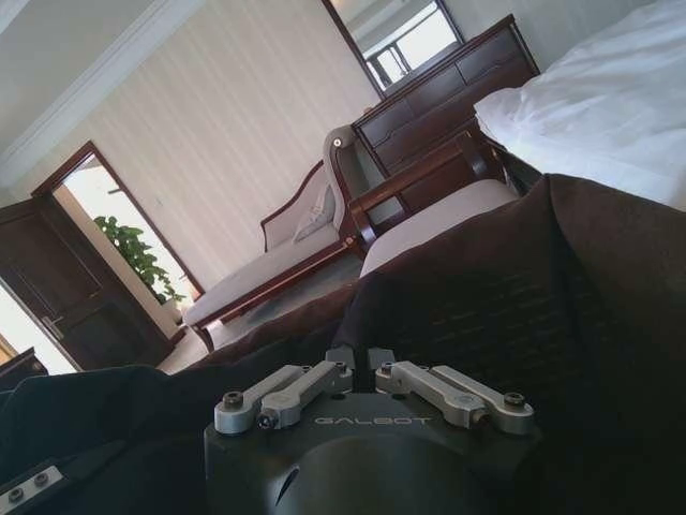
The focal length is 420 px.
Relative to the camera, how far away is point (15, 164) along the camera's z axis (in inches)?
146.55

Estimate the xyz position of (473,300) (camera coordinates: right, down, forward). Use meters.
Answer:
(0.087, 0.025, 0.270)

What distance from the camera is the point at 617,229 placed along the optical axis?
188mm

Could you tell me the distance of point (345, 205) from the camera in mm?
2719

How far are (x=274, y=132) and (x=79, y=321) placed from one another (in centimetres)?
236.6

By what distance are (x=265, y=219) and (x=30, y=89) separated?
6.448 feet

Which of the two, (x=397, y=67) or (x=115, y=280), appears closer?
(x=397, y=67)

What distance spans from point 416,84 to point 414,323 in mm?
2673

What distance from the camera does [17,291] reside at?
3349mm

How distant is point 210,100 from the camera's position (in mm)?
3372

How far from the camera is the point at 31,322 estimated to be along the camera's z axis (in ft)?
11.167

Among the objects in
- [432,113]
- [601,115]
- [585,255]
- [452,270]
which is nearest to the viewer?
[585,255]

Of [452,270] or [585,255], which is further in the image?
[452,270]

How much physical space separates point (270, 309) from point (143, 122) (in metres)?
1.907

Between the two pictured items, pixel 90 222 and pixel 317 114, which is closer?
pixel 317 114

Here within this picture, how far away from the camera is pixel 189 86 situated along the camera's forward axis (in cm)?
336.2

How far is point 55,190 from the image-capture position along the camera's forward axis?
395.5 centimetres

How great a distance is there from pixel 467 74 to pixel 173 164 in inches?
97.00

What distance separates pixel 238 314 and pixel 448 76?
8.452ft

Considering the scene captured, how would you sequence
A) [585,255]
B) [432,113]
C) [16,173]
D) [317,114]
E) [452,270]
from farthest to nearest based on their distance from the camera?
1. [16,173]
2. [317,114]
3. [432,113]
4. [452,270]
5. [585,255]

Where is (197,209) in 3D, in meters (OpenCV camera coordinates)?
(-1.235, -0.459, 3.699)

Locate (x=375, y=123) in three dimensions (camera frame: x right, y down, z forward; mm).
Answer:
(250, -913, 2779)

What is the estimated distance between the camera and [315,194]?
337.2 cm
